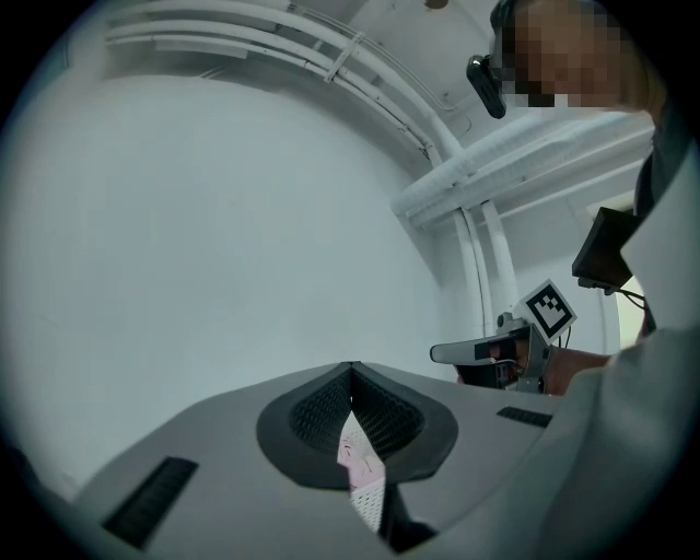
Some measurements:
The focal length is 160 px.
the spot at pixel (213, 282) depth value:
42 centimetres
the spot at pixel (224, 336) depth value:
40 centimetres
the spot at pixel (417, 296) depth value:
101 centimetres
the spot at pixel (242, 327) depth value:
44 centimetres
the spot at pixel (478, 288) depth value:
83 centimetres
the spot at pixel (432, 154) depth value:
113 centimetres
